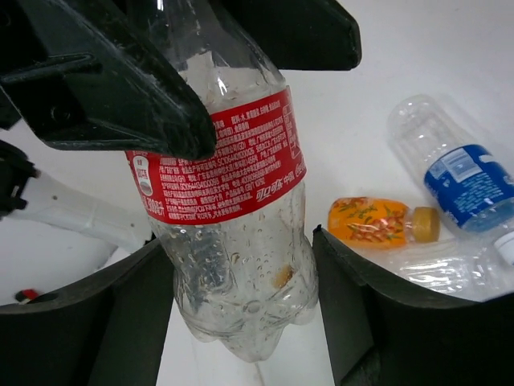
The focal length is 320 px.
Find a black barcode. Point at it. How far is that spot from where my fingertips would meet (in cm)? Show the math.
Where the fingertips would meet: pixel (247, 236), depth ≈ 14.9 cm
Black barcode: pixel (459, 162), depth ≈ 30.6 cm
Ahead = object depth − fingertip depth = 30.6 − 14.9 = 15.7 cm
Right of the fingertips ≈ 20.1 cm
Down from the fingertips ≈ -5.1 cm
Total distance = √(ahead² + right² + down²) = √(15.7² + 20.1² + (-5.1)²) = 26.0 cm
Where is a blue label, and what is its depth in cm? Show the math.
Pixel: (467, 181)
Edges: (448, 153), (487, 208)
Size in pixels = √((487 − 448)² + (208 − 153)²) = 67 px
Actual size ≈ 6.5 cm
Depth = focal length × actual size ÷ size in pixels = 320 × 6.5 ÷ 67 = 31.0 cm
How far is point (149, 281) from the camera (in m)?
0.105
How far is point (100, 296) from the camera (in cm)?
7.6
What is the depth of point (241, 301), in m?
0.120
